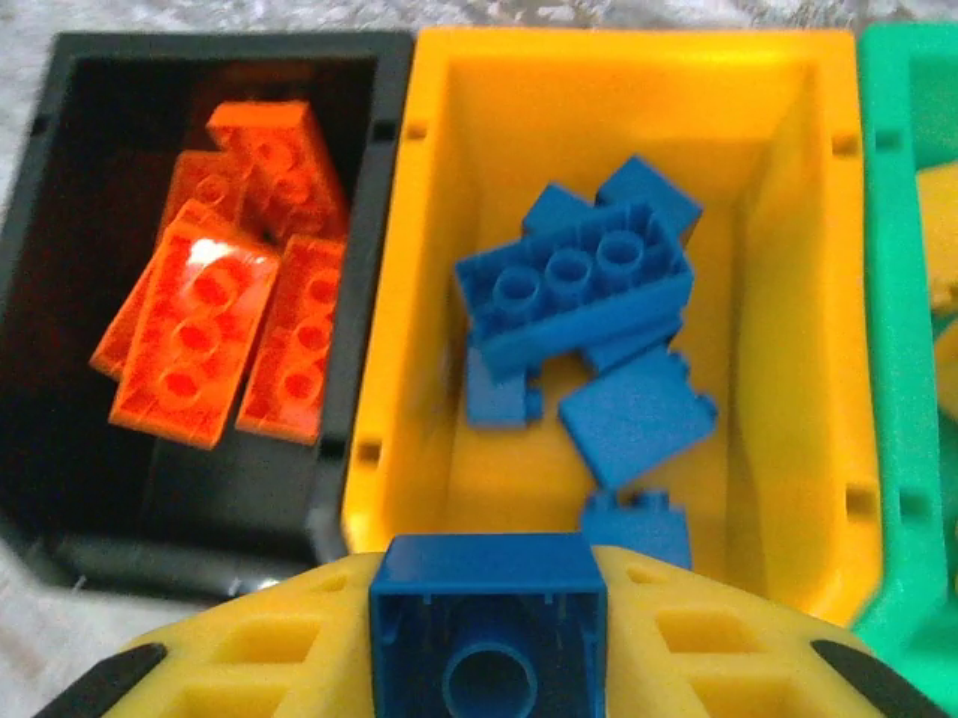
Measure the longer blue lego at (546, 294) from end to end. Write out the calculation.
Actual size ≈ 6.4 cm
Edge pixels: (472, 323), (678, 245)
Size in pixels = √((678 − 472)² + (323 − 245)²) = 220 px
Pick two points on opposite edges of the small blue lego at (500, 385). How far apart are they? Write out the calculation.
Actual size ≈ 2.0 cm
Edge pixels: (466, 385), (527, 385)
Size in pixels = 527 − 466 = 61 px
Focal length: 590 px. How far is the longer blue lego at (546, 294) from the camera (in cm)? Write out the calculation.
Distance from the camera = focal length × actual size ÷ size in pixels = 590 × 6.4 ÷ 220 = 17.2 cm
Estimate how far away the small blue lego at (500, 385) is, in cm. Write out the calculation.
Distance from the camera = focal length × actual size ÷ size in pixels = 590 × 2.0 ÷ 61 = 19.3 cm
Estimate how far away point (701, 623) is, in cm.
7.1
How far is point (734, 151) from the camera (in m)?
0.193
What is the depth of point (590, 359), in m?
0.190
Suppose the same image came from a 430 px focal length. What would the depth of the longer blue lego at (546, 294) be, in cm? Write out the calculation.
Distance from the camera = focal length × actual size ÷ size in pixels = 430 × 6.4 ÷ 220 = 12.5 cm
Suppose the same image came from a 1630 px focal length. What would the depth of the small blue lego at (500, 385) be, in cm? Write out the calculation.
Distance from the camera = focal length × actual size ÷ size in pixels = 1630 × 2.0 ÷ 61 = 53.4 cm
